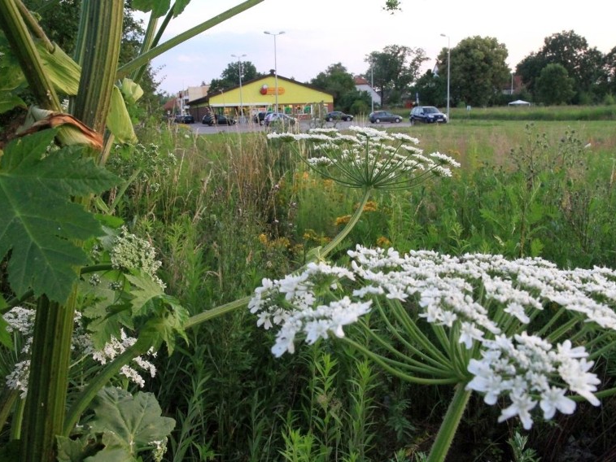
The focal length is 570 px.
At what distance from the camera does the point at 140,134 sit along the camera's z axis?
865 centimetres

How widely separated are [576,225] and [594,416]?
5.65ft

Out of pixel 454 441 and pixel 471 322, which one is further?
pixel 454 441

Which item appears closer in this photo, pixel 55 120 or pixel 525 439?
pixel 55 120

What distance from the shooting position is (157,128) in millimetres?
10131

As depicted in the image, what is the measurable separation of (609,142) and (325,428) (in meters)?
16.1

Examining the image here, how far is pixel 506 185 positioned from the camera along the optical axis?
5910mm

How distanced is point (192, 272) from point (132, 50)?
763 cm

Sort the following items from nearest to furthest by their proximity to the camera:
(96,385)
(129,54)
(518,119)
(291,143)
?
(96,385) → (291,143) → (129,54) → (518,119)

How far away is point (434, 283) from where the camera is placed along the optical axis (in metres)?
1.51

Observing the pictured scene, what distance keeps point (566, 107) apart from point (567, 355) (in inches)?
2668

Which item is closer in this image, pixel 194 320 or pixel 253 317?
pixel 194 320

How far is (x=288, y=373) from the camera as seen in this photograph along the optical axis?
3269 millimetres

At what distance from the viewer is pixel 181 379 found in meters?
3.33

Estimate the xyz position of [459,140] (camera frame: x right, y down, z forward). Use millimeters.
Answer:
(3911, -2344, 14795)

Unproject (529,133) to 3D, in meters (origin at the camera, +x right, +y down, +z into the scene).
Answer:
(2.50, -1.10, 6.47)

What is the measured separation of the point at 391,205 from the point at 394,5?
12.2ft

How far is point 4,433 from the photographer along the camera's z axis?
3014mm

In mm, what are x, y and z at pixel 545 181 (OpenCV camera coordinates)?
(2364, -490, 5700)

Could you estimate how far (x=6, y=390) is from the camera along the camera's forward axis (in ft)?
6.16

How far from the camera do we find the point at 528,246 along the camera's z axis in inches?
178

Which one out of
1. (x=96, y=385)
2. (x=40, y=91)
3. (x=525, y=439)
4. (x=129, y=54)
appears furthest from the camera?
(x=129, y=54)

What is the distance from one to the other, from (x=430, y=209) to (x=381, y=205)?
0.84 meters
